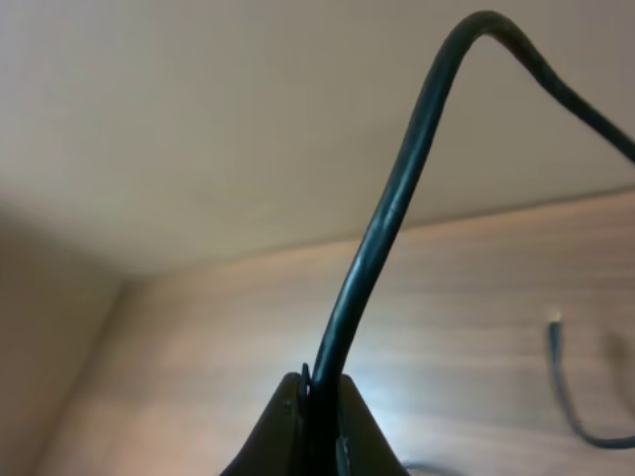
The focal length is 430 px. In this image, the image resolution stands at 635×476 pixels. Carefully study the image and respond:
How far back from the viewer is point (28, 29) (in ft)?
1.370

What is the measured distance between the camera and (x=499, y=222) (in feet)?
1.589

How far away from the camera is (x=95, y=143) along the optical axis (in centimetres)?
56.6

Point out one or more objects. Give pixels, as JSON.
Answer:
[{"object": "cable", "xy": [379, 232]}]

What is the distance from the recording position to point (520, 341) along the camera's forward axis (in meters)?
0.405

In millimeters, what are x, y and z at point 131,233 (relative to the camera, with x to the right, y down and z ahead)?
(-349, -9, 807)

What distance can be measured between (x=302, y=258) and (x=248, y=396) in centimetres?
21.5

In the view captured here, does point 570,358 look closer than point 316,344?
Yes

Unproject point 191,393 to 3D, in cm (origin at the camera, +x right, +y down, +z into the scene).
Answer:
(-19.8, 24.3, 67.1)

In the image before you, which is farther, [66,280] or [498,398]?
[66,280]

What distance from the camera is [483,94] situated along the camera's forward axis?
0.362 m

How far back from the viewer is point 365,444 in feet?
0.205

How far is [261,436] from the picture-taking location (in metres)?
0.065

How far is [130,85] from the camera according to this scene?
0.454 meters

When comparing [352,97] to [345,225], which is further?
[345,225]

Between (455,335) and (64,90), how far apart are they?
512 mm

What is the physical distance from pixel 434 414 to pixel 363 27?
1.176 feet

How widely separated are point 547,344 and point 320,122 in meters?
0.303
